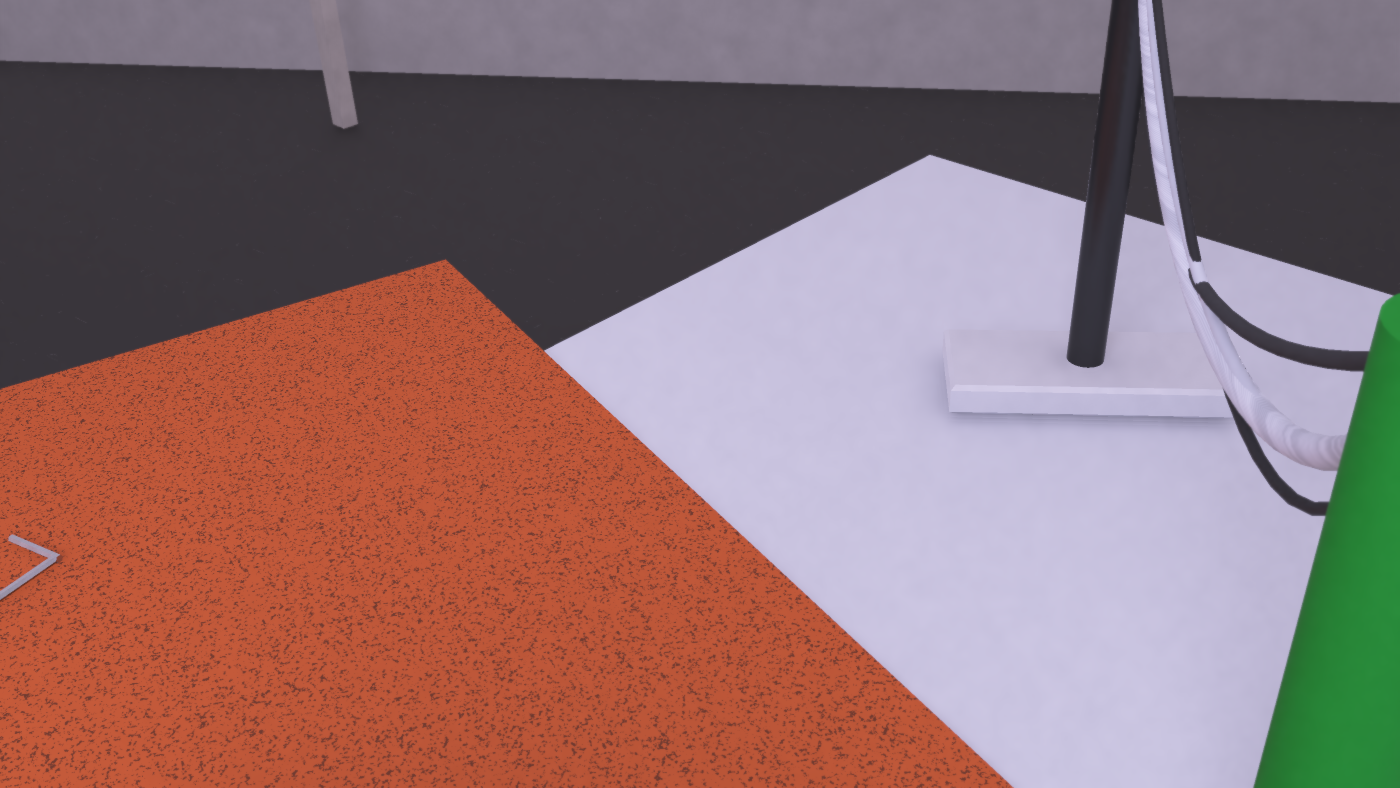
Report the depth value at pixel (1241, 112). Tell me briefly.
Maybe 2510 millimetres.

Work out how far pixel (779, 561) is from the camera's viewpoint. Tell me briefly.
527 millimetres, roughly.

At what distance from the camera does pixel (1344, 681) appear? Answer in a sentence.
Its depth is about 275 millimetres.

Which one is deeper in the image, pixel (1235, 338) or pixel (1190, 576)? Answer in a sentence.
It's pixel (1235, 338).

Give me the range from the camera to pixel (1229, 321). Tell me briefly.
384 millimetres or so.

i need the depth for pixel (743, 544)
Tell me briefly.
Approximately 534 millimetres.

